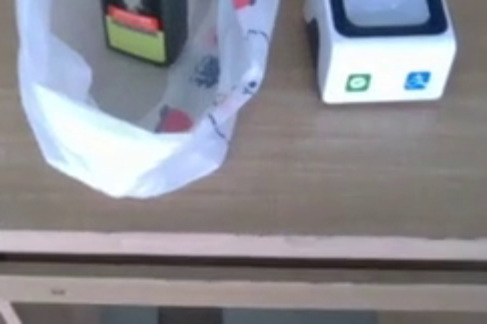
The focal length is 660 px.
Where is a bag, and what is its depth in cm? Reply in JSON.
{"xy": [127, 137], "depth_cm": 37.6}
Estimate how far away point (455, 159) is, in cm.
47.7
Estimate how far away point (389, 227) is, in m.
0.443
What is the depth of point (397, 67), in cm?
47.3
